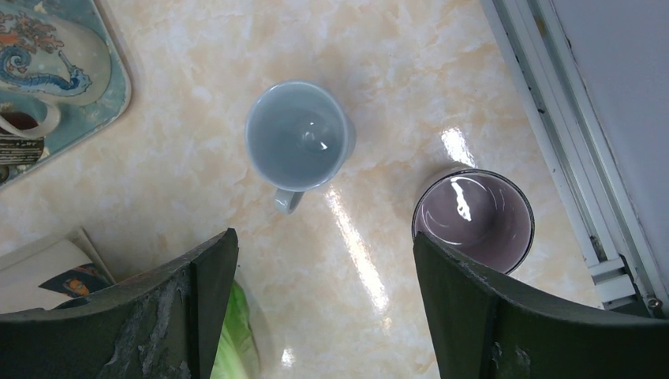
Question: Without moving the gripper, would the purple mug @ (473, 217) need to be moved left to get in line with it?
Options: No | Yes
Answer: Yes

Question: Looking through the camera, how would the purple mug @ (473, 217) have to move, left/right, up/down and forward/back, to end up at the upright light blue mug @ (298, 135)?
Options: right: 17.3 cm, up: 8.2 cm, forward: 0.4 cm | left: 17.3 cm, up: 8.2 cm, forward: 0.4 cm | left: 17.3 cm, down: 8.2 cm, forward: 0.4 cm | right: 17.3 cm, down: 8.2 cm, forward: 0.4 cm
Answer: left: 17.3 cm, up: 8.2 cm, forward: 0.4 cm

